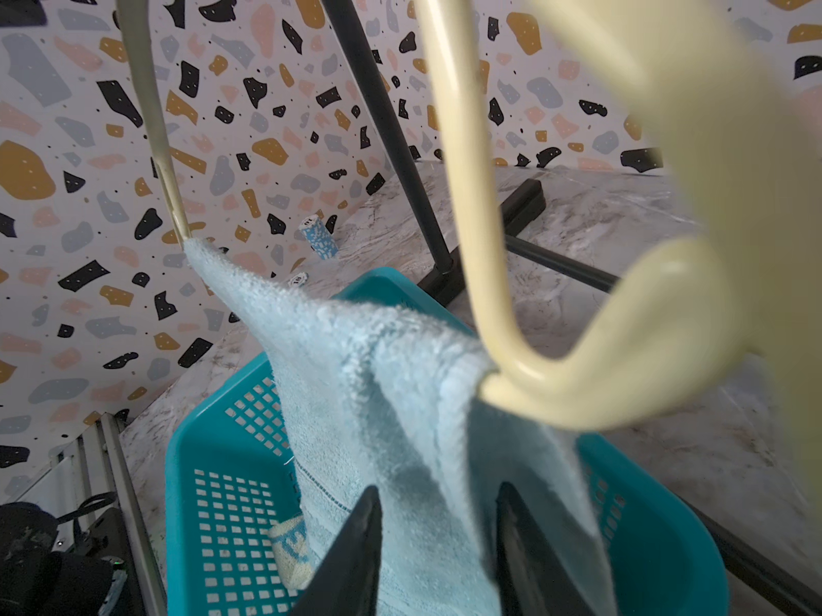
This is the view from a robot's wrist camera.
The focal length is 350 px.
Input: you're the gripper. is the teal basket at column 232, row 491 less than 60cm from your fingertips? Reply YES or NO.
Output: YES.
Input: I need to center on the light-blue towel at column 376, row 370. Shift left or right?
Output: Left.
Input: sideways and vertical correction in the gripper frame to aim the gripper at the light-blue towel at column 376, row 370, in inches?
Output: Left 0.6in, up 1.5in.
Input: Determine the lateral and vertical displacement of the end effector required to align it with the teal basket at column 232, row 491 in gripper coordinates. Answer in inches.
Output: Left 7.6in, down 7.7in.
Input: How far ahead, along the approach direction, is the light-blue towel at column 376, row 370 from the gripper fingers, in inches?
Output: Roughly 0.2in.
